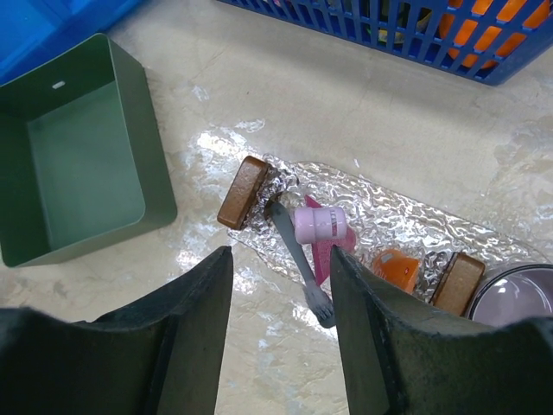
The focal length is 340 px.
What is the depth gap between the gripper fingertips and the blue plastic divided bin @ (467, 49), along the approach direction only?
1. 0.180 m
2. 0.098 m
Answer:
1
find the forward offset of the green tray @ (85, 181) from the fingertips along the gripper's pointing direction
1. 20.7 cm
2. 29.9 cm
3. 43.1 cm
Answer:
1
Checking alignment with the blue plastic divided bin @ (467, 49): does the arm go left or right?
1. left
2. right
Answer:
2
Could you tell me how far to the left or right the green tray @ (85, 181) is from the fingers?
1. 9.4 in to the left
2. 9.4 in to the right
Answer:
1
